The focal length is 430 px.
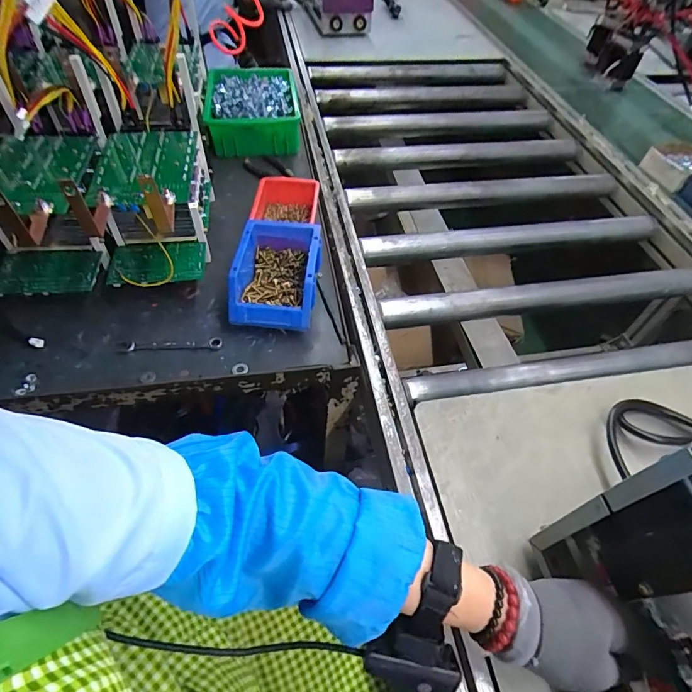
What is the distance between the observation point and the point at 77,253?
0.59 m

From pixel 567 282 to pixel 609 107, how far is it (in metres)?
0.71

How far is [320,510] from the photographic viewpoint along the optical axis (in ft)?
0.99

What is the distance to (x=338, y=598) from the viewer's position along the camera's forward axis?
294 millimetres

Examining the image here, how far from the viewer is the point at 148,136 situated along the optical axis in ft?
2.04

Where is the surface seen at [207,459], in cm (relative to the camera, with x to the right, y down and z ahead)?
(-9.1, 7.4, 28.2)

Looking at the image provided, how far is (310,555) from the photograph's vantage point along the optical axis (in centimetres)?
29.2

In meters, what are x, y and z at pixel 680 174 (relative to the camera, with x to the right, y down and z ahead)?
(0.652, -0.334, 0.839)

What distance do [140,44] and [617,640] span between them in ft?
3.63

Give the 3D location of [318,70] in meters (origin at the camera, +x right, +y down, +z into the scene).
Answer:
(-0.074, -0.745, 1.162)

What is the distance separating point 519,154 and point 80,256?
0.95m

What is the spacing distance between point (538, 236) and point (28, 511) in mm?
838

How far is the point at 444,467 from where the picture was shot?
1.616ft

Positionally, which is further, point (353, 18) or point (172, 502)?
point (353, 18)

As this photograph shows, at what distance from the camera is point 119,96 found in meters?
0.62

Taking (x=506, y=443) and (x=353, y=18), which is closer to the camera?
(x=506, y=443)

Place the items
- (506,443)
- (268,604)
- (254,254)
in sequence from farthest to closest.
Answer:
(254,254), (506,443), (268,604)

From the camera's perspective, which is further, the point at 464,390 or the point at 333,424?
the point at 333,424

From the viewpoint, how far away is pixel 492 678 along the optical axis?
0.37 metres

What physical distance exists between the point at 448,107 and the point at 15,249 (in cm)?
104.2

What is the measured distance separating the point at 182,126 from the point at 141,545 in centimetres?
59.6

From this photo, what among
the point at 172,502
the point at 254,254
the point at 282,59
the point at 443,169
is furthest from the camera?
the point at 282,59

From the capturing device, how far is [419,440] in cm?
52.0
